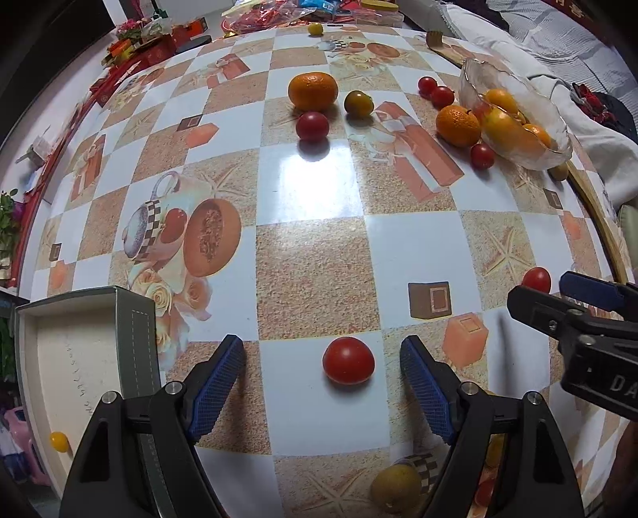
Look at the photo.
Query: What's the depth to the red tomato at (348, 360)?
Result: 102 millimeters
Query: Give me the depth of the surface at (302, 125).
Result: 143 millimeters
Query: how far between the red tomato at (348, 360) and the surface at (230, 308)
Result: 69 millimeters
Query: Quick one: depth of the surface at (411, 155)?
Result: 152 millimeters
Query: Along the viewing direction, how far away is the surface at (410, 466)?
Result: 92 millimeters
Query: At what distance from the camera does the surface at (230, 308) appear?
Result: 127 millimeters
Query: Camera-to-surface at (518, 248) range?
Result: 131 millimeters
